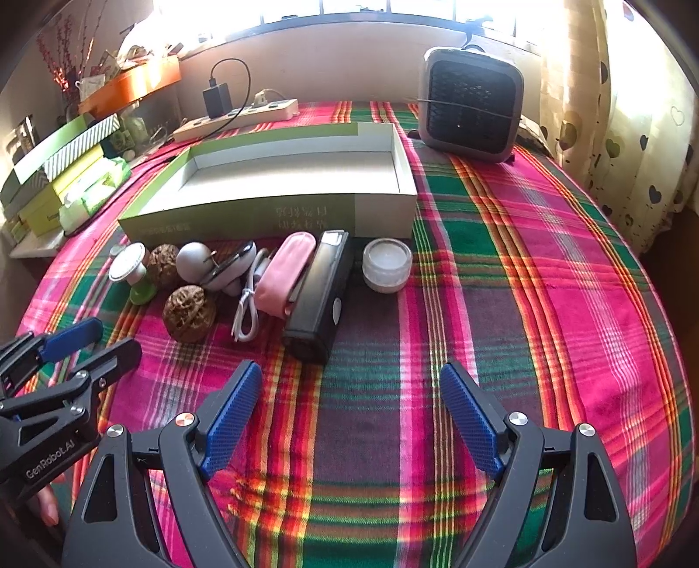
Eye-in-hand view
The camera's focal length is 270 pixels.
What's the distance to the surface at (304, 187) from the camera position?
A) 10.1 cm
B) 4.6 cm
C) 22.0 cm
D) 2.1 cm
C) 22.0 cm

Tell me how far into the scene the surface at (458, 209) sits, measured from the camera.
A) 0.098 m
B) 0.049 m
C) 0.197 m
C) 0.197 m

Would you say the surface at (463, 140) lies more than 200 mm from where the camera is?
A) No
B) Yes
B) Yes

